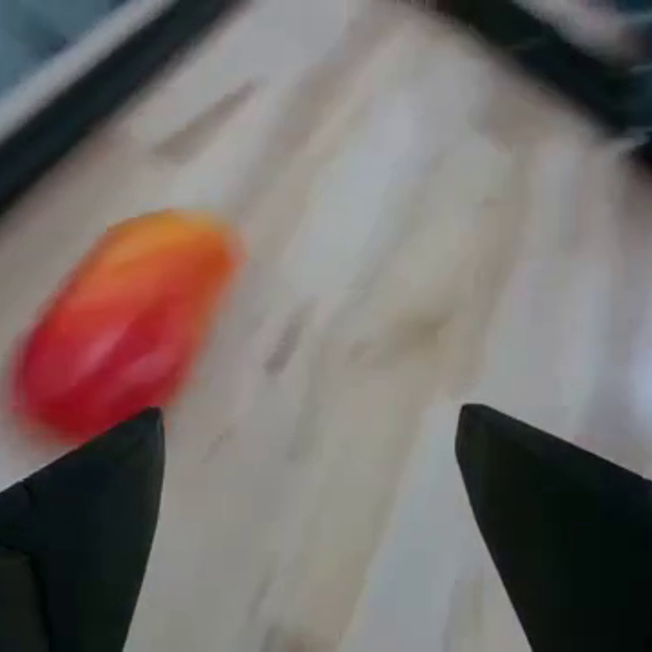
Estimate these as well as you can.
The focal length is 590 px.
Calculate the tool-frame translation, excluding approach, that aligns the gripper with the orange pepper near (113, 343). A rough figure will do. Move the gripper 6 cm to the left and 2 cm down.
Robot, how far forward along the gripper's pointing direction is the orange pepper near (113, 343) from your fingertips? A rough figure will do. 10 cm forward.
